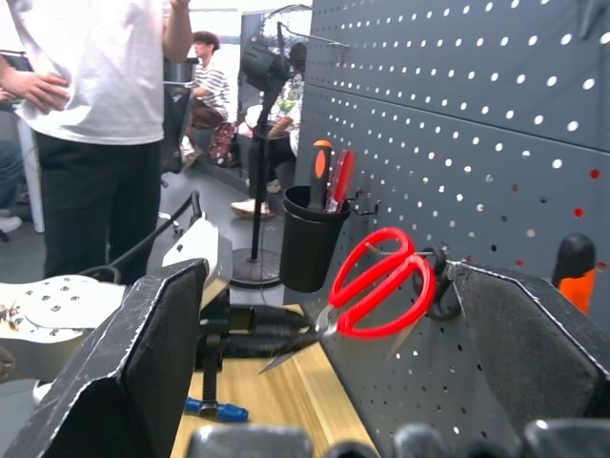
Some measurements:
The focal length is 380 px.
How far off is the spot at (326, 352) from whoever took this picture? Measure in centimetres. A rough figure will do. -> 59
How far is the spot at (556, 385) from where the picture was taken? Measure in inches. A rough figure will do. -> 3
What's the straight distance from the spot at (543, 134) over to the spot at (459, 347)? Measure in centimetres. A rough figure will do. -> 18
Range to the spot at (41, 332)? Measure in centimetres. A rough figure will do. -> 24
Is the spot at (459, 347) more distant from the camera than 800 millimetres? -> no
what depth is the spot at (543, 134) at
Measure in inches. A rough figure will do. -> 10
